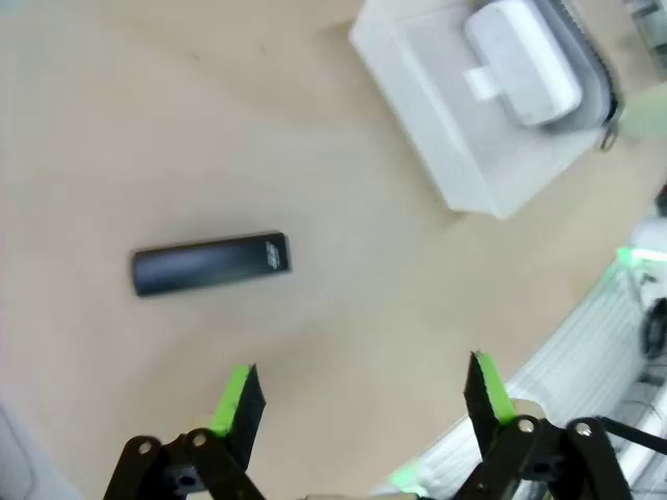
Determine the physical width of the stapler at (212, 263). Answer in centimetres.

About 3.0 centimetres.

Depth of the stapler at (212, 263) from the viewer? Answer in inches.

Somewhere near 9.5 inches.

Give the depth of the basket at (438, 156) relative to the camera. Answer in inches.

Around 12.3 inches.

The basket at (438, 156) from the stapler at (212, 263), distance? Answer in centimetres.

I'd say 20.6 centimetres.

